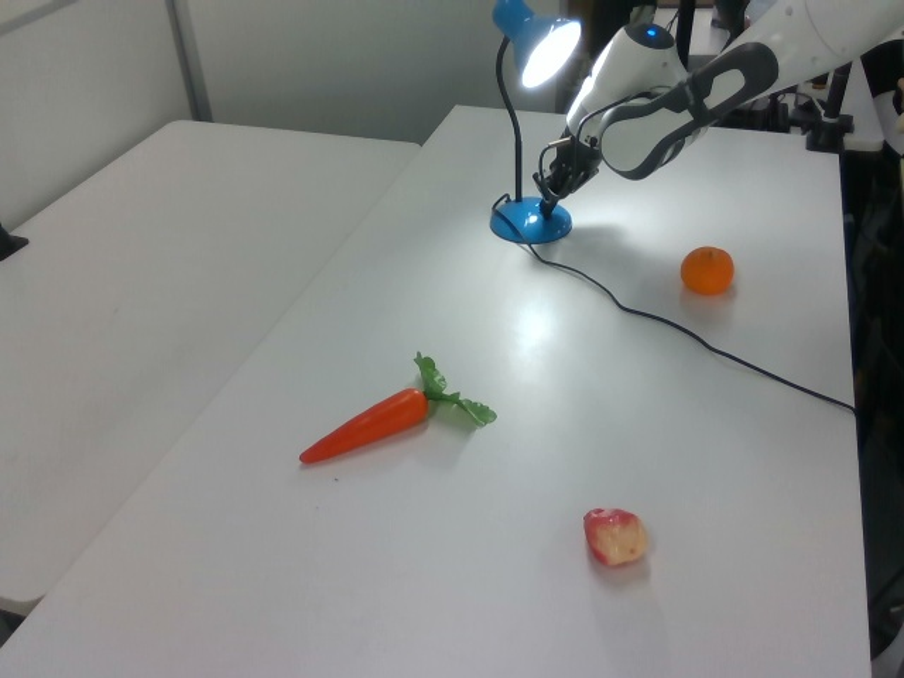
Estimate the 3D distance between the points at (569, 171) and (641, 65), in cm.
23.3
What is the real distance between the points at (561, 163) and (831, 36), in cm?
44.9
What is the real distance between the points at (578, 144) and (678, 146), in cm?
18.3
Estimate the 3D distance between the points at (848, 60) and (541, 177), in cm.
47.9
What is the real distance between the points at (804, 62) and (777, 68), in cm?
2.9
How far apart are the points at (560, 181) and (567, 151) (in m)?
0.07
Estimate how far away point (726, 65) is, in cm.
100.7
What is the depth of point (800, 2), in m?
0.96
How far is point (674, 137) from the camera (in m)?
1.08
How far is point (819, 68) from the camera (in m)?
0.99
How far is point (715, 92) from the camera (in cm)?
102.5
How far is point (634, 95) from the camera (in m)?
1.19
